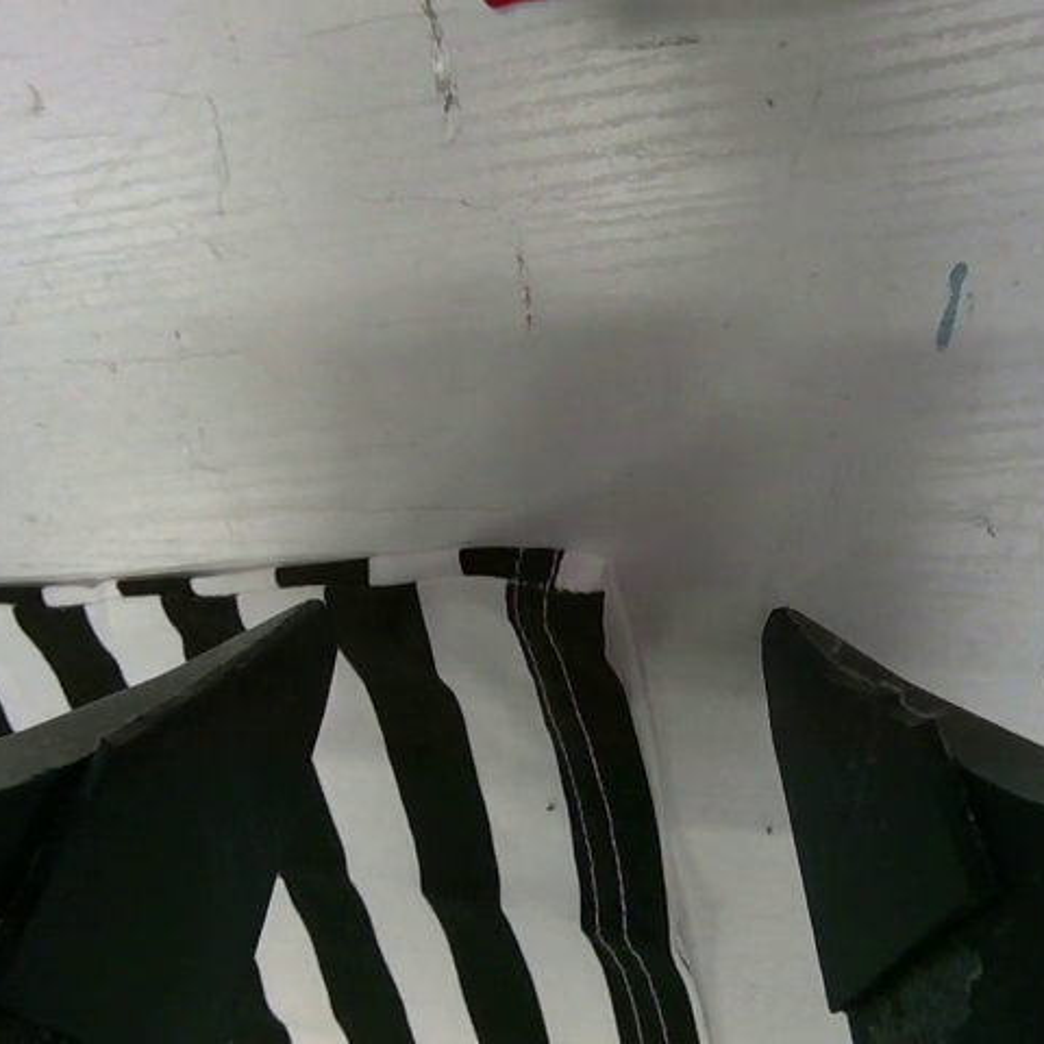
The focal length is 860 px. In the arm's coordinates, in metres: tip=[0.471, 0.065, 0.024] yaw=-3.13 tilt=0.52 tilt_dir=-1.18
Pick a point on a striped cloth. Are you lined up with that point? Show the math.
Striped cloth: pixel (473, 892)
Where the gripper would land: (555, 610)
Error right in the image ≈ -0.021 m
Error up in the image ≈ -0.077 m
Image right, in the arm's axes = (cos(yaw), sin(yaw)) = (cos(-3.13), sin(-3.13)) = (-1.000, -0.012)
Image up, in the arm's axes = (-sin(yaw), cos(yaw)) = (0.012, -1.000)
Move = error right * image right + error up * image up = -0.021 * (-1.000, -0.012) + (-0.077) * (0.012, -1.000) = (0.020, 0.077) m
Target = tip + move = (0.471, 0.065) + (0.020, 0.077) = (0.491, 0.142) m
Distance to move = sqrt(0.020^2 + 0.077^2) = 0.080 m
Lined up (within 0.02 m)? 0.080 >= 0.02, so no
